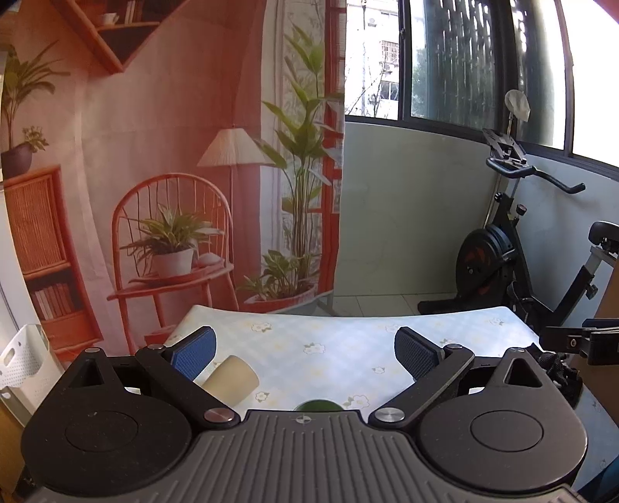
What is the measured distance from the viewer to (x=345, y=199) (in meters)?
1.496

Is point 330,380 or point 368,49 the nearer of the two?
point 330,380

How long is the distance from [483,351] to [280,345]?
18.51 inches

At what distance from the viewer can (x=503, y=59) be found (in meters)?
1.152

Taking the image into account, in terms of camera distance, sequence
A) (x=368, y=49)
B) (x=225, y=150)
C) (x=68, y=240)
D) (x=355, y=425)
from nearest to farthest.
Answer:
(x=355, y=425) → (x=68, y=240) → (x=225, y=150) → (x=368, y=49)

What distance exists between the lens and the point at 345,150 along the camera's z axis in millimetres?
1387

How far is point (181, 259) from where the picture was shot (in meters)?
0.907

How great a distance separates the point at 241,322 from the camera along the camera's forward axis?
665mm

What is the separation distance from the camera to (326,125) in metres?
1.052

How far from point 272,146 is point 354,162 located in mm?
598

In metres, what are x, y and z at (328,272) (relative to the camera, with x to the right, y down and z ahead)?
(0.113, 0.051, 1.339)

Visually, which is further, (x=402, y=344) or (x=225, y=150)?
(x=225, y=150)

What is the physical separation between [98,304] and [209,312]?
16.89 inches

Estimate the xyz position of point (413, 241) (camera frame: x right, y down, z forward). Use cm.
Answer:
(64.4, -11.9, 161.0)

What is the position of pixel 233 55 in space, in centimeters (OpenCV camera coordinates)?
(-22.6, -66.1, 73.4)

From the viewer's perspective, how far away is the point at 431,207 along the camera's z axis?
152.7 cm

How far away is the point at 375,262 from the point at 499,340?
1.093m

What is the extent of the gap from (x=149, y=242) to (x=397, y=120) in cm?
138.1

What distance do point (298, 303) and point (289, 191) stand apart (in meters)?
0.499

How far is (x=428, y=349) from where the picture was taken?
0.333ft

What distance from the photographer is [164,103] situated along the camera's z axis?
685 millimetres

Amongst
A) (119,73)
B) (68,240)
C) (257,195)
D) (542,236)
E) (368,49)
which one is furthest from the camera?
(368,49)

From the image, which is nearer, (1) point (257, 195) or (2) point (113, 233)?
(2) point (113, 233)
